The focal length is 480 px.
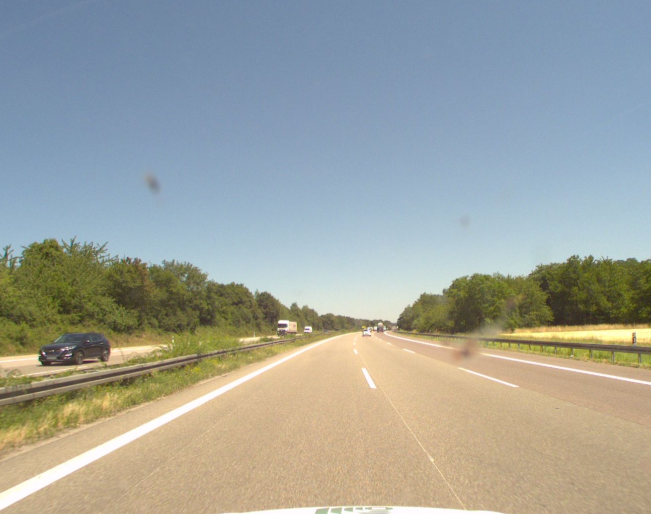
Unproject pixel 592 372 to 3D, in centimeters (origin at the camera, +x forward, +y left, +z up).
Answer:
(1589, -924, -392)

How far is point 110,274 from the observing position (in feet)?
197

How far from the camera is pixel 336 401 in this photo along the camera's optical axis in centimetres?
1005

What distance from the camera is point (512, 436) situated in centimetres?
645

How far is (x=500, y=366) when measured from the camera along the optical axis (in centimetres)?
1913

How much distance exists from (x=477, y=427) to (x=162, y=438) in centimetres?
472

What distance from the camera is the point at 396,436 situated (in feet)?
21.6

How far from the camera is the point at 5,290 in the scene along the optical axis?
4301 centimetres

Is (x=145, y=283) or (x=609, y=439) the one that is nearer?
(x=609, y=439)

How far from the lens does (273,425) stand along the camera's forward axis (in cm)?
754

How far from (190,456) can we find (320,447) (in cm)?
160

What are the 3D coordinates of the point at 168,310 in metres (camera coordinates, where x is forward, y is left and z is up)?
(74.91, 24.03, -8.37)

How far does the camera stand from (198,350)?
18.0 metres

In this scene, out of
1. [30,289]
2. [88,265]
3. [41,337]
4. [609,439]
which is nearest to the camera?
[609,439]

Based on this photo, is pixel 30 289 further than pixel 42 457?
Yes

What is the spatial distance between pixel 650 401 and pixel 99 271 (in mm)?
61415

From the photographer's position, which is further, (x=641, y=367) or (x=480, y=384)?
(x=641, y=367)

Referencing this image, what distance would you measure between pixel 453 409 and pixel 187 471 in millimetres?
5553

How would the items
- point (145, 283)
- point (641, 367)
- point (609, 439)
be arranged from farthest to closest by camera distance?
point (145, 283) > point (641, 367) > point (609, 439)

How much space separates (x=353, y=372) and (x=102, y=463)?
1216 cm

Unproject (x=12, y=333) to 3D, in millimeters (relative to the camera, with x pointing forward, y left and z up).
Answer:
(40275, 25571, -6388)

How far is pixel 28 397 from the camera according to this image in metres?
8.29

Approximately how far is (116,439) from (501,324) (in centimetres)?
7501
